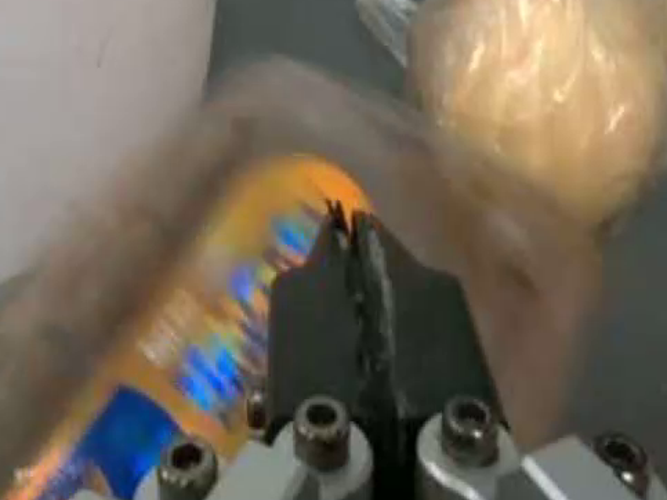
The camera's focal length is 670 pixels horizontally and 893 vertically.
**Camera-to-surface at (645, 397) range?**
The estimated depth of the surface at (645, 397) from the camera is 0.189 m.

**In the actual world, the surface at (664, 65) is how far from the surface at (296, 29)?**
The Euclidean distance from the surface at (664, 65) to the surface at (296, 29) measures 0.150 m.

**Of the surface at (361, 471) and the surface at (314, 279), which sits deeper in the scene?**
In this photo, of the surface at (361, 471) and the surface at (314, 279), the more distant one is the surface at (314, 279).

